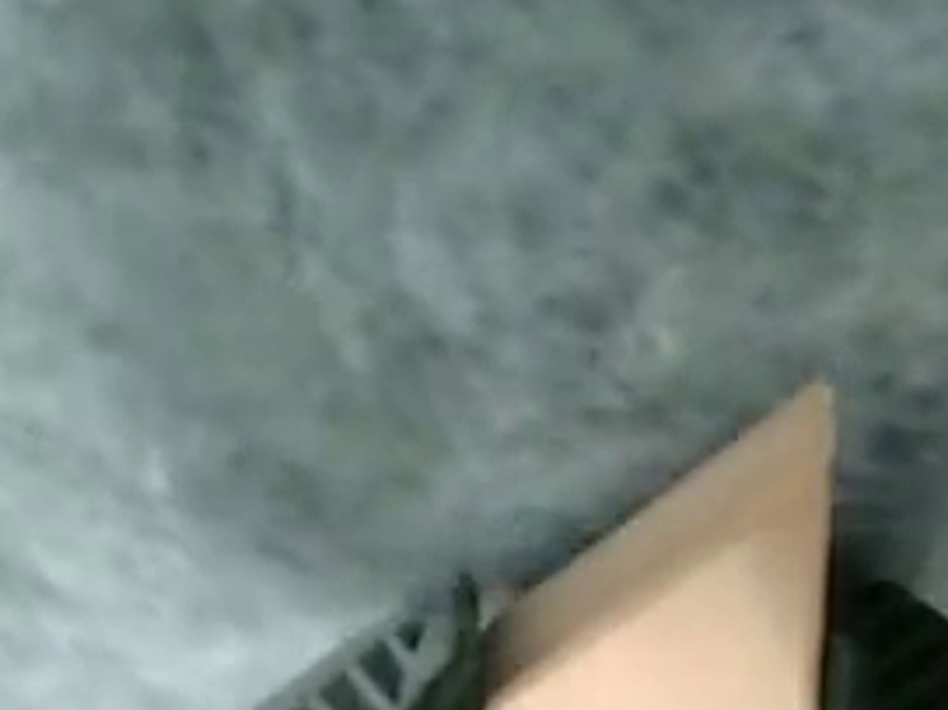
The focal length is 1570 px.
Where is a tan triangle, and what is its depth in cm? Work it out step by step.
Position in the image: (701, 648)
Edge pixels: (500, 619), (825, 641)
Span in pixels = √((825 − 500)² + (641 − 619)²) = 326 px
Actual span ≈ 2.6 cm
Depth = focal length × actual span ÷ span in pixels = 1570 × 2.6 ÷ 326 = 12.5 cm
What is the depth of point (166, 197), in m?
0.11
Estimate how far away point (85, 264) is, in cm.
10.9
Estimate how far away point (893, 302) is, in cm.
11.3
